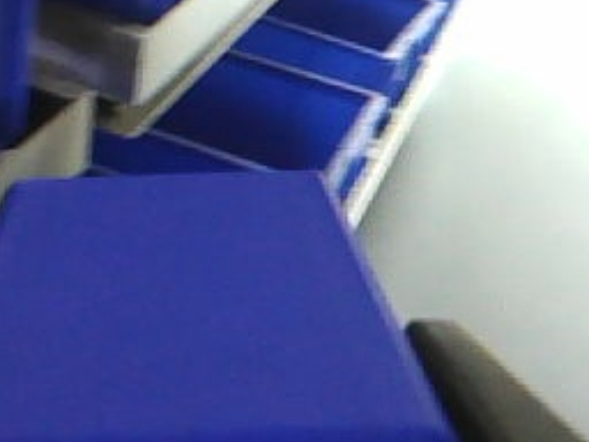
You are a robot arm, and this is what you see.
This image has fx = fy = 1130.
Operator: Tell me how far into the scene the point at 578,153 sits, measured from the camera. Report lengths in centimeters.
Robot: ~261.0 cm
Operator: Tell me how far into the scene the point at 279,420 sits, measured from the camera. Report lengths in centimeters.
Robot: ~9.2 cm
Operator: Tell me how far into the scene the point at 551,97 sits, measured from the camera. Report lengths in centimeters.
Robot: ~287.9 cm
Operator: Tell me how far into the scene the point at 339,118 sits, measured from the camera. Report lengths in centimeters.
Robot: ~187.9 cm
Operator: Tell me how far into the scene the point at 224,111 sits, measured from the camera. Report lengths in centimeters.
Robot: ~193.4 cm
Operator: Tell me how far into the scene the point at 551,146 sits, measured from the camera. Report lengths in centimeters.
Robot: ~264.3 cm
